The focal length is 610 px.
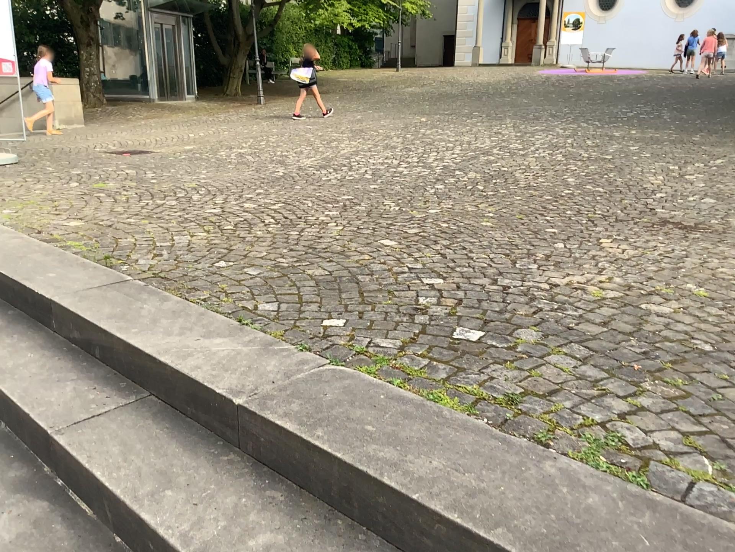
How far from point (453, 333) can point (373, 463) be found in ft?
2.94

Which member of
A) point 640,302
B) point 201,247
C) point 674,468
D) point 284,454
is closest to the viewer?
point 674,468

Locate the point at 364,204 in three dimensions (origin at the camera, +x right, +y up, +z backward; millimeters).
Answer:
(24, 518, -4391)

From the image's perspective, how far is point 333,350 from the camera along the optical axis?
2.01 metres

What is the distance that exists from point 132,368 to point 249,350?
43 cm

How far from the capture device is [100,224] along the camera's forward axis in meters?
3.82

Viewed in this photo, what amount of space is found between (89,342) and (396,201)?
8.69ft

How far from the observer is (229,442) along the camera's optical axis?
5.61 ft

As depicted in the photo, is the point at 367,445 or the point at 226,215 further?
the point at 226,215

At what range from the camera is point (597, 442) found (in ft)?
4.81

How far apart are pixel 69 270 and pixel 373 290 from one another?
1.41m

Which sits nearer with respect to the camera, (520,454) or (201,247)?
(520,454)

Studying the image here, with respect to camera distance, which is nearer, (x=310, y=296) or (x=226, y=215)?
(x=310, y=296)

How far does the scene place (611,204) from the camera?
4.65 meters

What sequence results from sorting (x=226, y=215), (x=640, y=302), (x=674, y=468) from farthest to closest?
1. (x=226, y=215)
2. (x=640, y=302)
3. (x=674, y=468)

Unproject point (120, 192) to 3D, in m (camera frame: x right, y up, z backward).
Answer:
(-1.86, 0.64, -4.71)

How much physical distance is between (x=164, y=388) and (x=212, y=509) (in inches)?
23.5

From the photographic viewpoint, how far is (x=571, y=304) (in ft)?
8.18

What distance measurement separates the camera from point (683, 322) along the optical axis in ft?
7.64

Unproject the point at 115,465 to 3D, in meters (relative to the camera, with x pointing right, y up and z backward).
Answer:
(-0.65, -0.50, -1.60)

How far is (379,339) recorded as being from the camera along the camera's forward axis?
2121mm

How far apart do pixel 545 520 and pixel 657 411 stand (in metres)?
0.63

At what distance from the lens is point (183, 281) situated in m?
2.71
